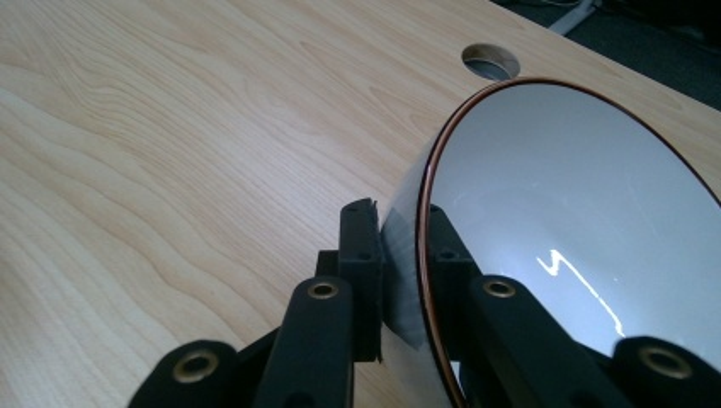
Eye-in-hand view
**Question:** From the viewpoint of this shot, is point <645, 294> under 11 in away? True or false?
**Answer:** true

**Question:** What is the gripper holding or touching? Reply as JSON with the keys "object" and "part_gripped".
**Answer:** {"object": "white bowl", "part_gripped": "rim"}

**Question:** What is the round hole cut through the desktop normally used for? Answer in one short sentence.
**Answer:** It is normally used to pass cables through the desk.

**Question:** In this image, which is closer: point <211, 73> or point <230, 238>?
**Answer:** point <230, 238>

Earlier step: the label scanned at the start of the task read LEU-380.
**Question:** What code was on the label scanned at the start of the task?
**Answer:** It was LEU-380.

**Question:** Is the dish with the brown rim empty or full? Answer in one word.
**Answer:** Empty

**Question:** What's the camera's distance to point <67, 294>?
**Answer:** 7.0 in

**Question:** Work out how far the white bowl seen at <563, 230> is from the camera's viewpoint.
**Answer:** 6.5 in

